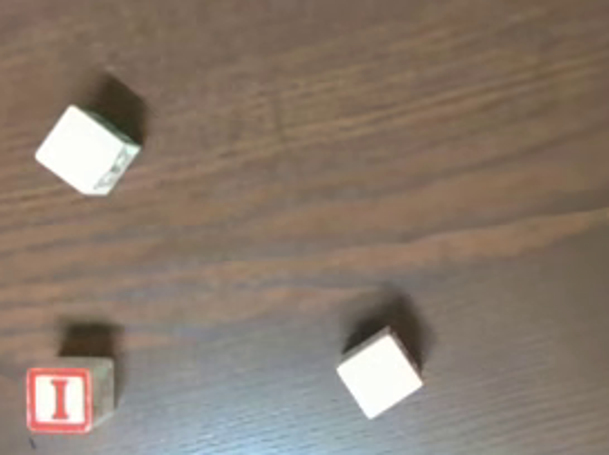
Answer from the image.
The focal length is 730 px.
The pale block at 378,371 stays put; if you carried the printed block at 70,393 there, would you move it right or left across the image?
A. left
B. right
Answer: B
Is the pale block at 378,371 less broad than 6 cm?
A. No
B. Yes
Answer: B
